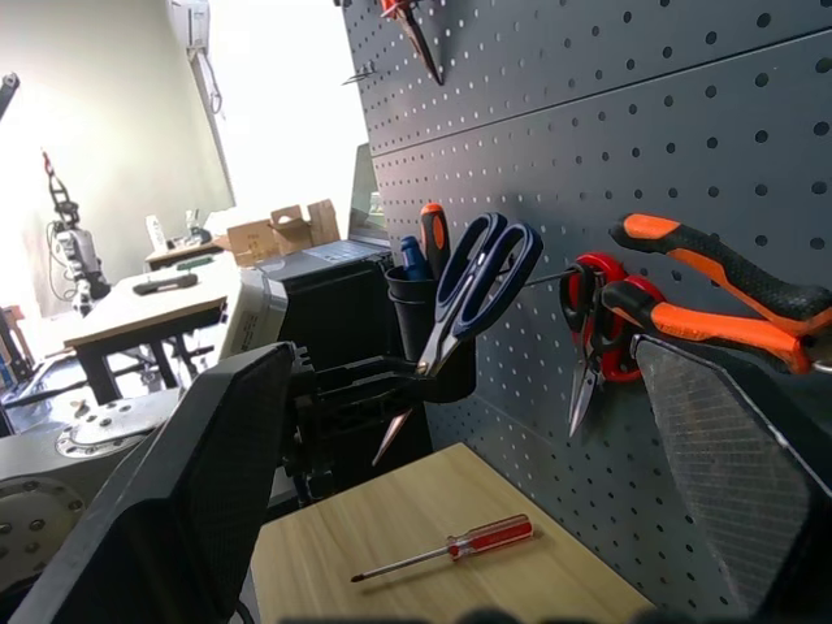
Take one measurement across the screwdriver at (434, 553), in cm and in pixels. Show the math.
True size ≈ 17.9 cm
Endpoints: (351, 581), (531, 523)
Size in pixels = √((531 − 351)² + (581 − 523)²) = 189 px
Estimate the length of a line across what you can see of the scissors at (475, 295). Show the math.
True size ≈ 9.9 cm
Endpoints: (435, 376), (511, 225)
Size in pixels = √((511 − 435)² + (376 − 225)²) = 169 px
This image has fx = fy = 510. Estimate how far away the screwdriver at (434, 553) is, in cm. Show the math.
Distance = focal length × true size / size in pixels = 510 × 17.9 / 189 = 48.3 cm
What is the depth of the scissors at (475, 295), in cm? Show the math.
Distance = focal length × true size / size in pixels = 510 × 9.9 / 169 = 29.9 cm
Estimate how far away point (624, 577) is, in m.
0.423
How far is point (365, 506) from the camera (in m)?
0.588
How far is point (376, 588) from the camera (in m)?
0.467
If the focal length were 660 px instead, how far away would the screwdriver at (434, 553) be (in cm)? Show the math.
Distance = focal length × true size / size in pixels = 660 × 17.9 / 189 = 62.5 cm
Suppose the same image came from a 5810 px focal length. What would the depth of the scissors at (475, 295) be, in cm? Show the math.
Distance = focal length × true size / size in pixels = 5810 × 9.9 / 169 = 340.3 cm
